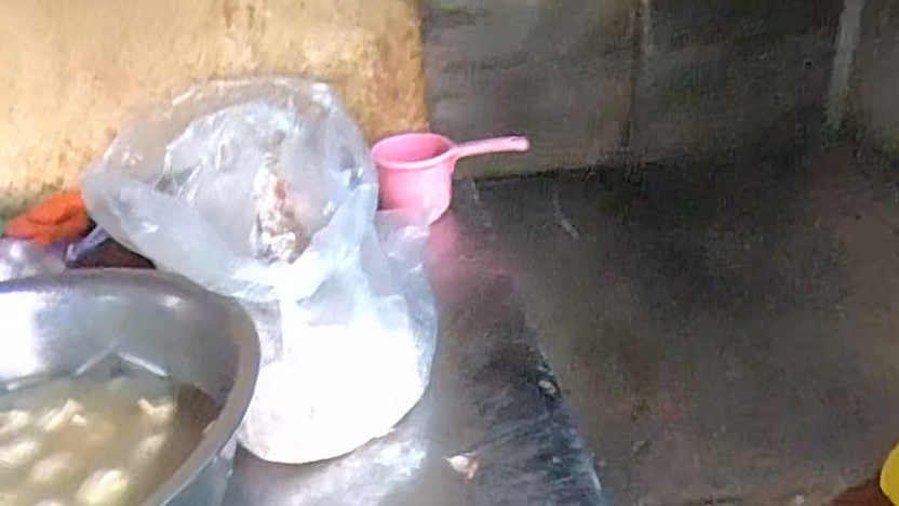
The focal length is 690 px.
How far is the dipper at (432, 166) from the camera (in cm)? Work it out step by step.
Edge pixels: (373, 145), (525, 151)
True size ≈ 25.7 cm
Apparent size = √((525 - 373)² + (151 - 145)²) = 152 px
Depth = focal length · true size / apparent size = 690 · 25.7 / 152 = 116.7 cm
